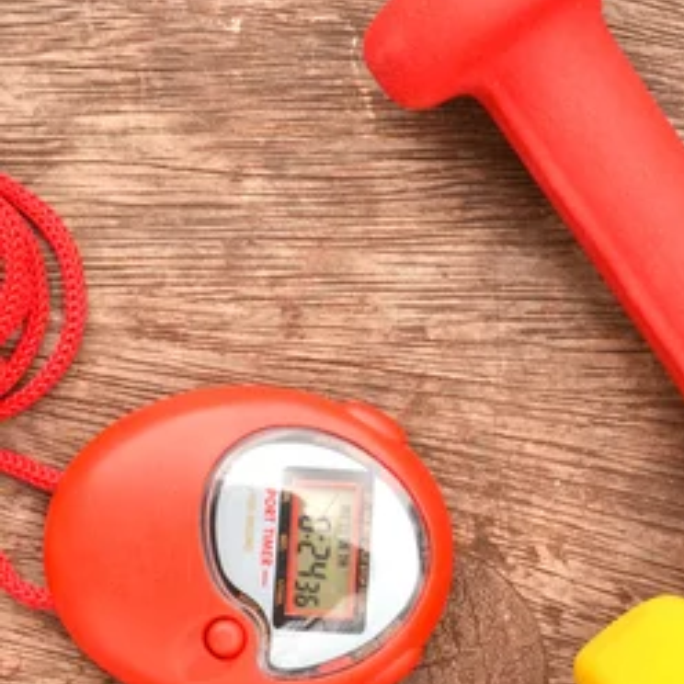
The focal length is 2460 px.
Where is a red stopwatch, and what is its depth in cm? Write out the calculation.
Pixel: (249, 552)
Edges: (45, 544), (450, 558)
Size in the image = sqrt((450 - 45)**2 + (558 - 544)**2) = 405 px
Real size ~ 7.8 cm
Distance = focal length * real size / size in the image = 2460 * 7.8 / 405 = 47.4 cm
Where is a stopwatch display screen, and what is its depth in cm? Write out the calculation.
Pixel: (315, 547)
Edges: (260, 434), (365, 655)
Size in the image = sqrt((365 - 260)**2 + (655 - 434)**2) = 245 px
Real size ~ 4.7 cm
Distance = focal length * real size / size in the image = 2460 * 4.7 / 245 = 47.2 cm
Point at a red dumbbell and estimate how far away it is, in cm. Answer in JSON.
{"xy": [674, 257], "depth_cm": 46.6}
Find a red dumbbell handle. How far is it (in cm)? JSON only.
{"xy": [677, 252], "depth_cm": 46.6}
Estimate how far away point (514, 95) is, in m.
0.472
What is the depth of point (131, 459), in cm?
47.2
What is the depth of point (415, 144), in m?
0.492
